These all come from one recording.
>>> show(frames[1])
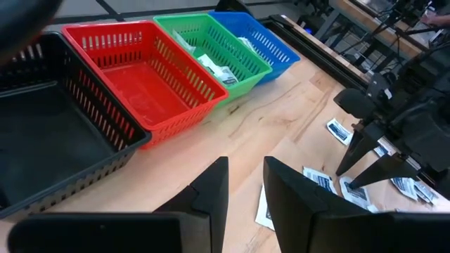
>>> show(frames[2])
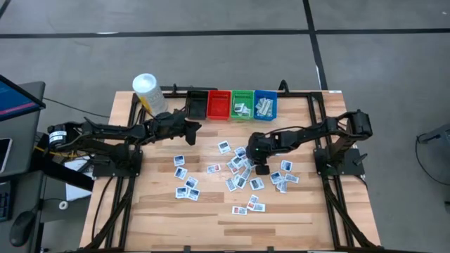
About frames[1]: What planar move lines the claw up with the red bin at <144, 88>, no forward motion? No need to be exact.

Left: 12cm, then up: 0cm.

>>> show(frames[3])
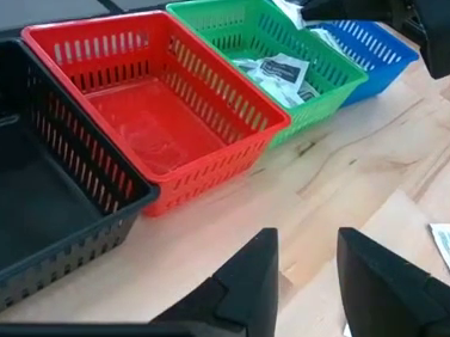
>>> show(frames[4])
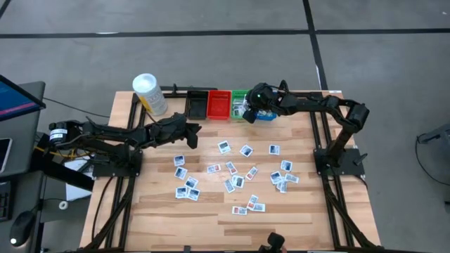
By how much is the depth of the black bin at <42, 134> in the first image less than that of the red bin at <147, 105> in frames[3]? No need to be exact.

11cm.

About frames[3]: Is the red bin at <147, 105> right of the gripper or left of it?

Left.

